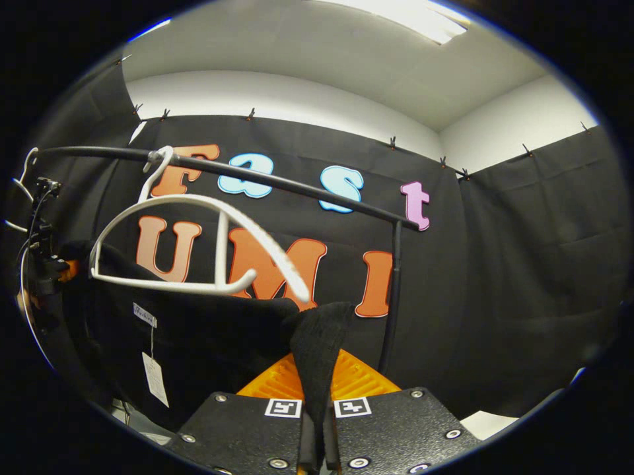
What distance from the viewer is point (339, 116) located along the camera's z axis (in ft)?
5.811

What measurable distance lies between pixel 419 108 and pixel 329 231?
2.338 metres

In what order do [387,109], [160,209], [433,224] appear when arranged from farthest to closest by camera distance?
[387,109], [433,224], [160,209]

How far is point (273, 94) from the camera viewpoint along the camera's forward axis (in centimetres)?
158.4

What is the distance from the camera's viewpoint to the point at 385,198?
0.937 m

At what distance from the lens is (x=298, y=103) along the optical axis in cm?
166.7

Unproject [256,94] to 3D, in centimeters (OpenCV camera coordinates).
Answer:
(-56.3, -155.7, 149.8)

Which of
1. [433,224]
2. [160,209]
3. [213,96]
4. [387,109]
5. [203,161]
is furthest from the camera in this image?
[387,109]

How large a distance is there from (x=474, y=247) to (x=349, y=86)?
2261mm

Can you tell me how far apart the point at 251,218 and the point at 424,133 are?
2404mm

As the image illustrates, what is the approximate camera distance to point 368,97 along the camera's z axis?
1932mm

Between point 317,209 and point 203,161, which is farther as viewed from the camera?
point 317,209

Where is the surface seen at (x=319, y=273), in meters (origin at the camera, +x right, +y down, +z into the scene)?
(0.012, 0.160, 0.817)

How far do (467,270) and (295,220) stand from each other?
0.950 m

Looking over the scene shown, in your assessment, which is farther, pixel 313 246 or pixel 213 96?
pixel 213 96

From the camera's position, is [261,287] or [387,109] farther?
[387,109]

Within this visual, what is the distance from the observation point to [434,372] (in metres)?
0.744

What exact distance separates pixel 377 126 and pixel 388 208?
1.507 m

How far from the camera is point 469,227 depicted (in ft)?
3.251

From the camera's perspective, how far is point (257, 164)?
862mm

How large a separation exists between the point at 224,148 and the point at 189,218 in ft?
1.333

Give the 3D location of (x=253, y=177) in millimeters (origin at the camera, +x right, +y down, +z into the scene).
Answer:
(-85, -93, 265)

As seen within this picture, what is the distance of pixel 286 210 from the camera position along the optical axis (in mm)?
868
